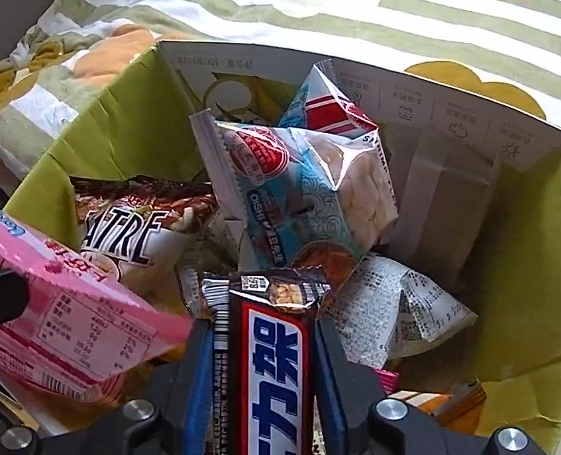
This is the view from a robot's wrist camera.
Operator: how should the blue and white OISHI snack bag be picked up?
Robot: Pinch it gently by the sealed edge so the contents don't get crushed.
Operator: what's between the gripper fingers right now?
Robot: a wrapped candy bar
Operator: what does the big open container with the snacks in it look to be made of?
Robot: It looks like cardboard.
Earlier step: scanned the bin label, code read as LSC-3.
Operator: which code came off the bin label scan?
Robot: The bin label scan read LSC-3.
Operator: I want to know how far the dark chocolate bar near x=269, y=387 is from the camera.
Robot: ~103 mm
